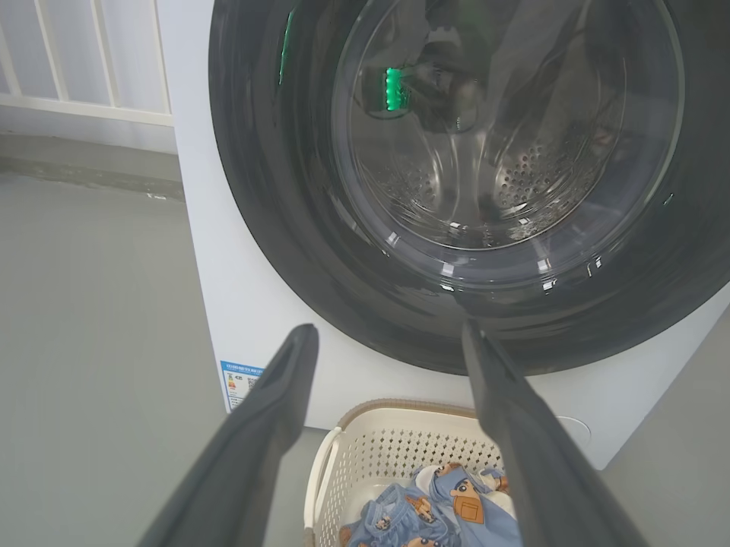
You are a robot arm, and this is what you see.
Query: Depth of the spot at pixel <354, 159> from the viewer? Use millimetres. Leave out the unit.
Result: 377
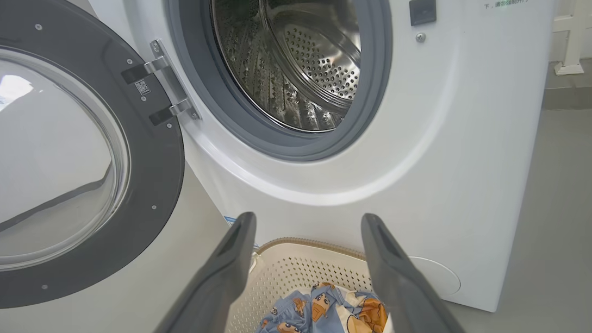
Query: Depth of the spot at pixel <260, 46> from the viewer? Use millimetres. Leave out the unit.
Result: 664
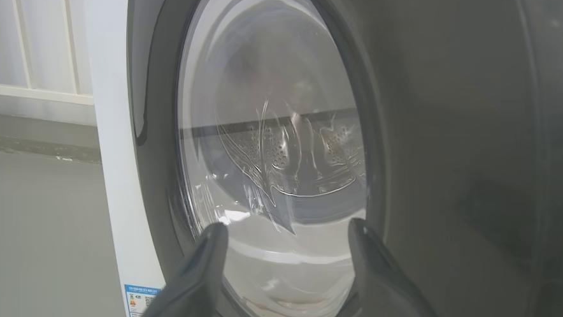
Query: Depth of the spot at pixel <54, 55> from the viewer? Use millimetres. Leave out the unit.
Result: 1303
